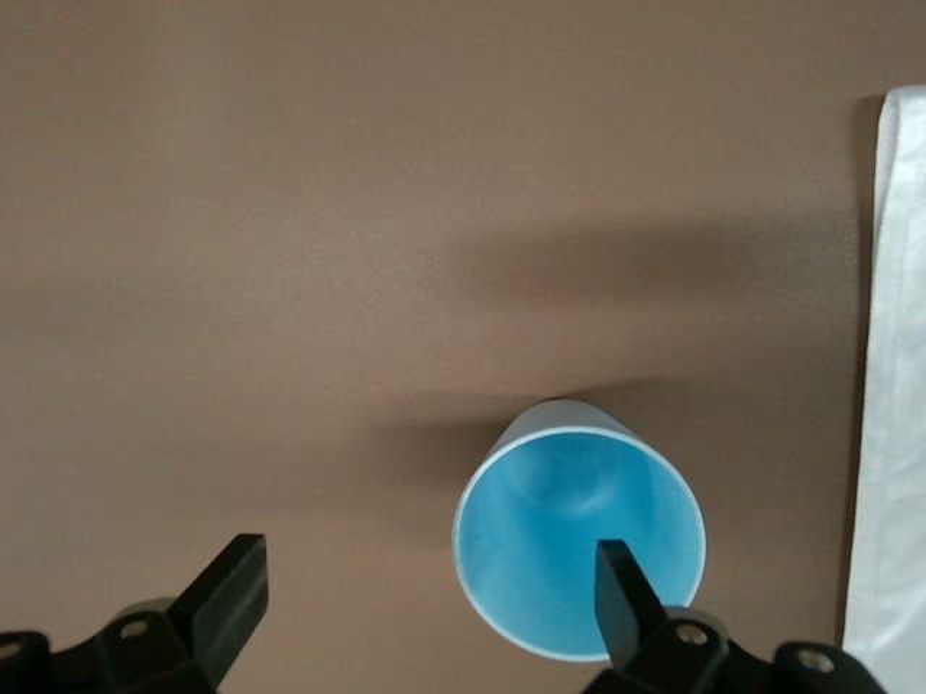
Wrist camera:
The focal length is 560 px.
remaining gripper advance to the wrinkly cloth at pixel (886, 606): 75 millimeters
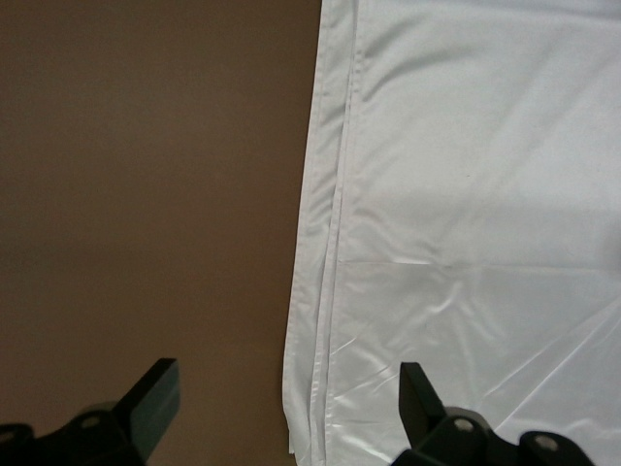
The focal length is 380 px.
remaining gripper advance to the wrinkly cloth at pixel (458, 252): 345 millimeters
